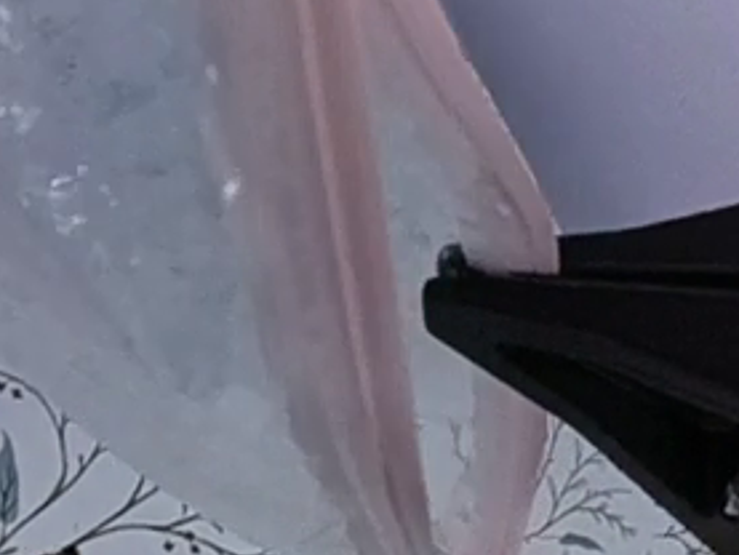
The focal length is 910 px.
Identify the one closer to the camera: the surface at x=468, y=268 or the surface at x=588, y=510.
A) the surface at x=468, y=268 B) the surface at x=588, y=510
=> A
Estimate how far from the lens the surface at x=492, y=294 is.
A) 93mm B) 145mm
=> B
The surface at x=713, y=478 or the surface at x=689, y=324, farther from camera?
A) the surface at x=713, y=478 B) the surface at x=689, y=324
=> A
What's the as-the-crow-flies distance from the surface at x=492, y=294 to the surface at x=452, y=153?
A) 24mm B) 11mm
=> A
